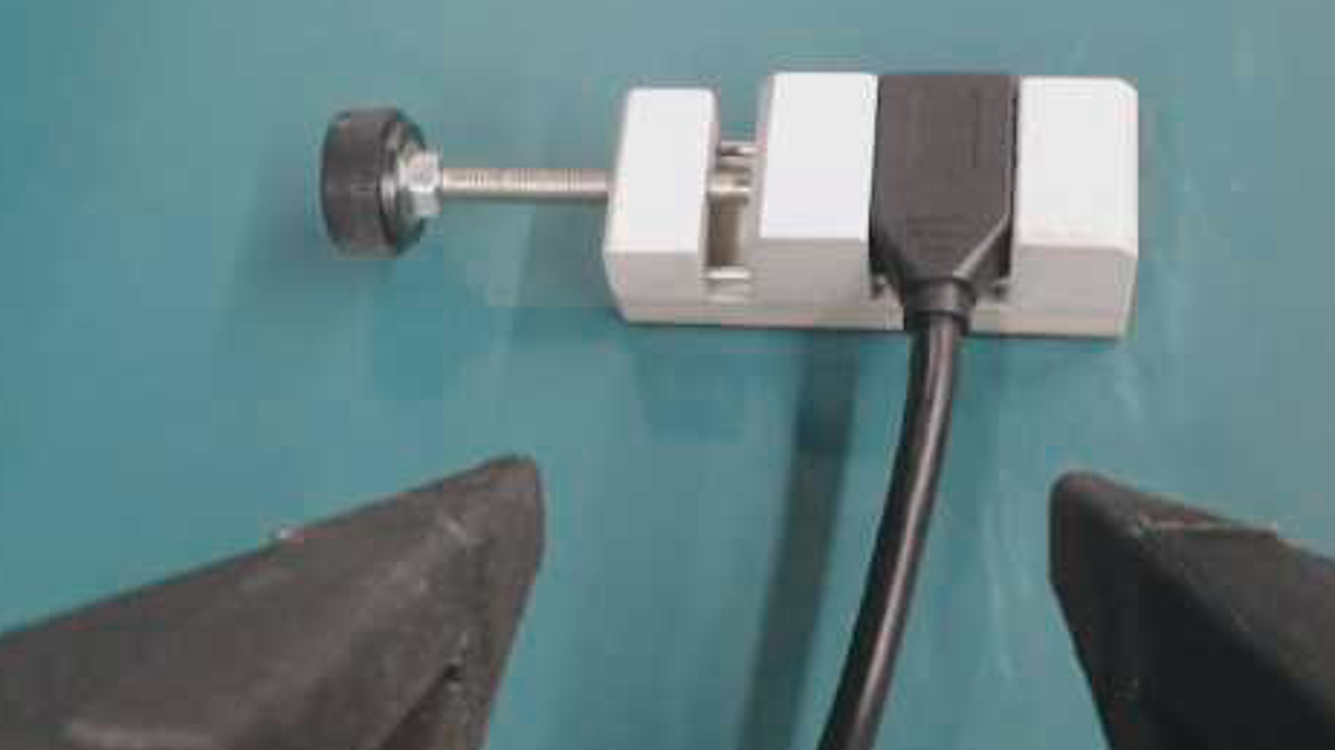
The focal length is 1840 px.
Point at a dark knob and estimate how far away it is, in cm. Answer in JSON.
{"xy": [366, 146], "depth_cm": 23.0}
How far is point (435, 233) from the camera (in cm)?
25.2
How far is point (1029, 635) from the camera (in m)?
0.217
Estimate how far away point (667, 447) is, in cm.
23.3
